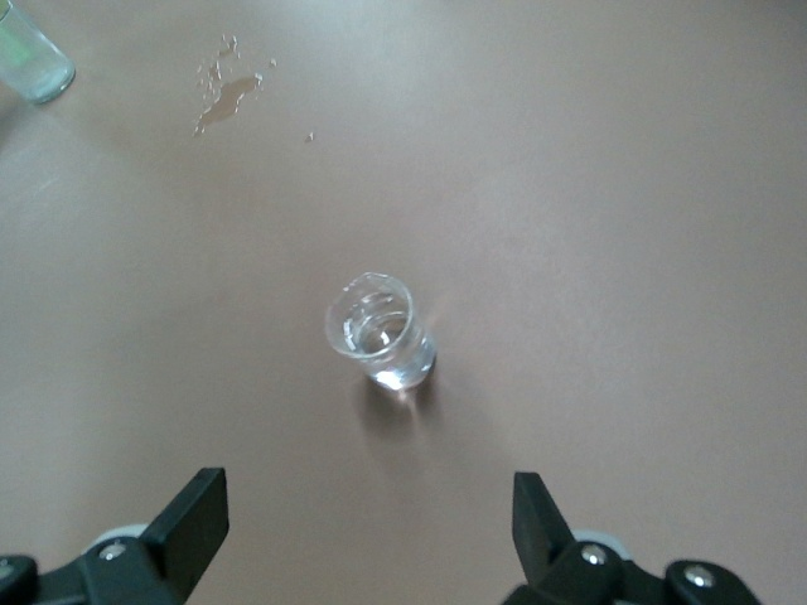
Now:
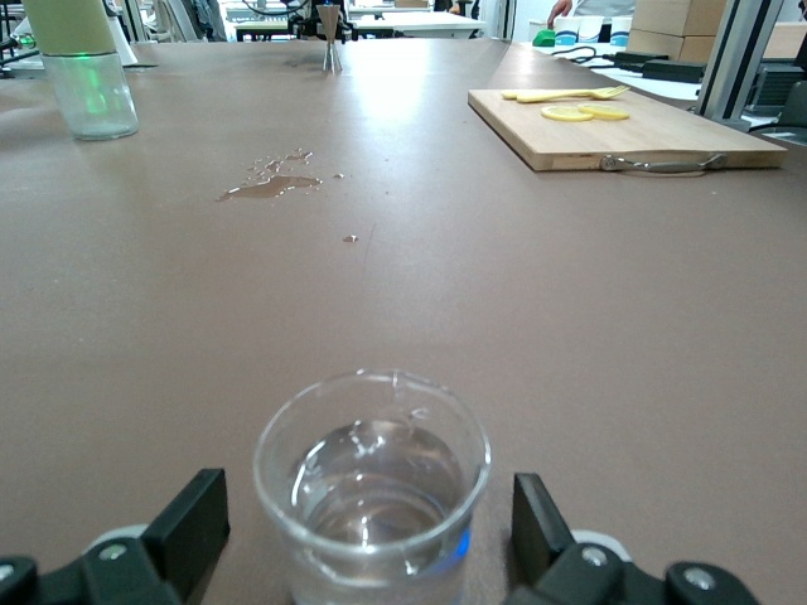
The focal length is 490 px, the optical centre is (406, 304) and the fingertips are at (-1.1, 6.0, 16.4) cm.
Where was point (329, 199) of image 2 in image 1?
[277, 99]
